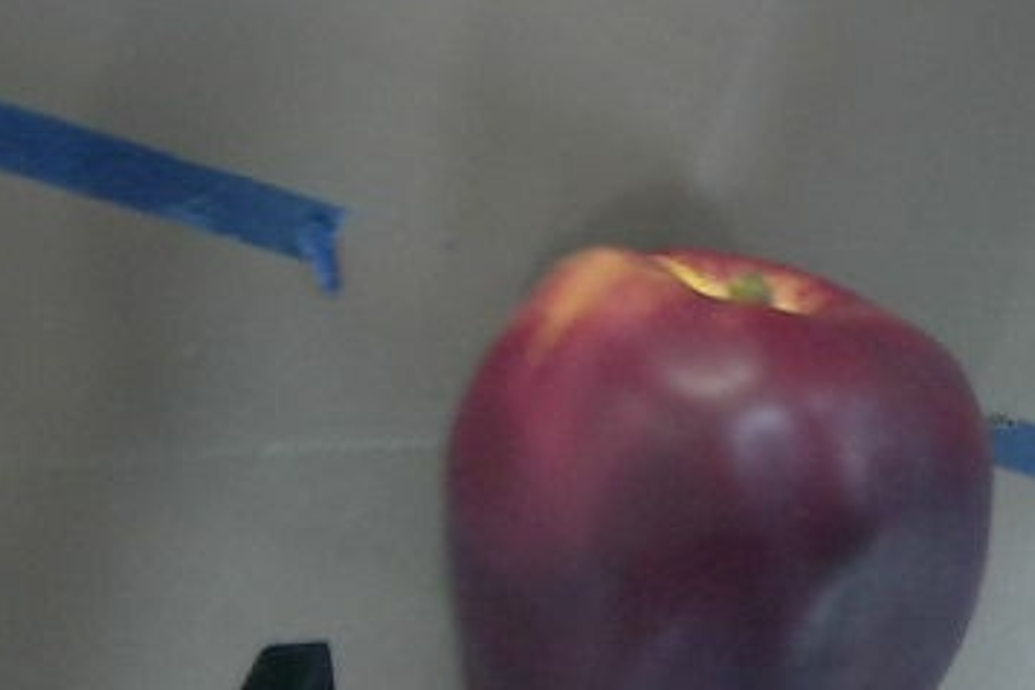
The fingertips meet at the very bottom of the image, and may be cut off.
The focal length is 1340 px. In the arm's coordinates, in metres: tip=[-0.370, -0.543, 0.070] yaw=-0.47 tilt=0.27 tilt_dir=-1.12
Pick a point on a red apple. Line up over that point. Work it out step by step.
Red apple: pixel (723, 468)
Where the gripper would land: (710, 616)
Error right in the picture ≈ 0.003 m
Error up in the picture ≈ 0.017 m
Picture right, in the arm's axes = (cos(yaw), sin(yaw)) = (cos(-0.47), sin(-0.47)) = (0.892, -0.453)
Picture up, in the arm's axes = (-sin(yaw), cos(yaw)) = (0.453, 0.892)
Move = error right × picture right + error up × picture up = 0.003 × (0.892, -0.453) + 0.017 × (0.453, 0.892) = (0.010, 0.014) m
Goal = tip + move = (-0.370, -0.543) + (0.010, 0.014) = (-0.360, -0.529) m
Distance to move = √(0.010² + 0.014²) = 0.017 m
Already lined up (within 0.02 m)? 0.017 < 0.02, so yes
